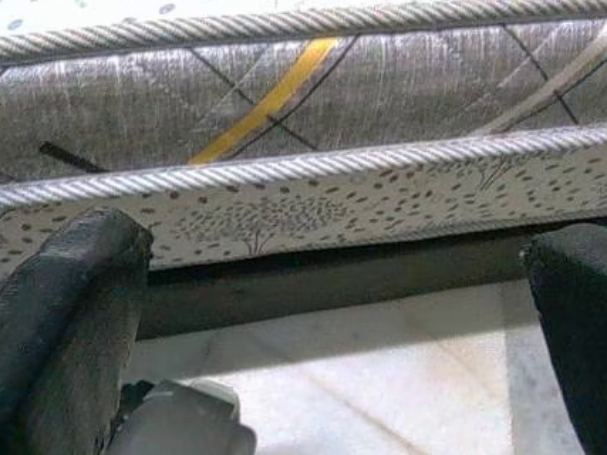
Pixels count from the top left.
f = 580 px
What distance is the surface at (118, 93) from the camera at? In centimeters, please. 23.7 cm.
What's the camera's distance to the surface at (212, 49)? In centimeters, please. 23.8 cm.
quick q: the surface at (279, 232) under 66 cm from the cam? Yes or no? Yes.
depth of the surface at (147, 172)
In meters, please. 0.267 m.
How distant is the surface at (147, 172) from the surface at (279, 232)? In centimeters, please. 11.1 cm.
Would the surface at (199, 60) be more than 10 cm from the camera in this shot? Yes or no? Yes.
